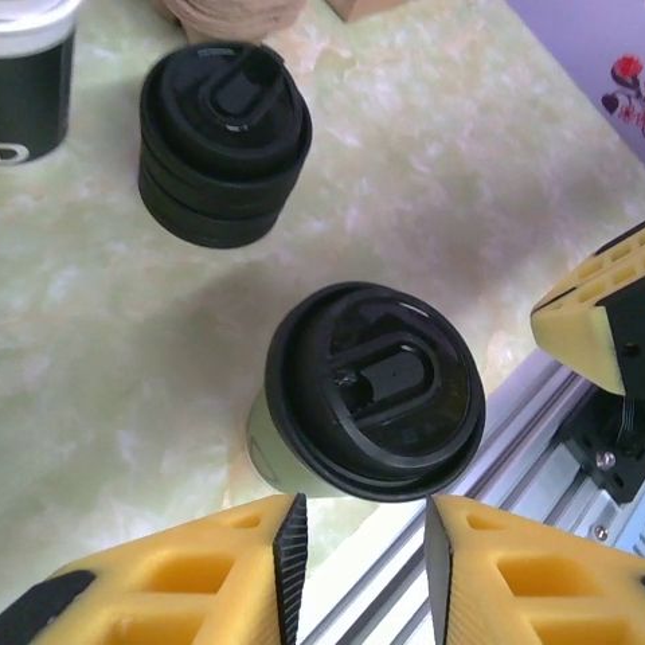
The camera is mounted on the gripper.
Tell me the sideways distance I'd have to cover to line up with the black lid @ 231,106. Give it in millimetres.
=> left 69
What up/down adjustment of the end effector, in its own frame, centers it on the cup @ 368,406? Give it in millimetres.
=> down 44
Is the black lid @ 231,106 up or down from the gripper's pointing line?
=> up
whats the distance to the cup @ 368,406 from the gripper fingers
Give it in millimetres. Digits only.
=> 90
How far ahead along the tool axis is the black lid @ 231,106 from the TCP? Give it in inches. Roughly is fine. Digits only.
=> 8
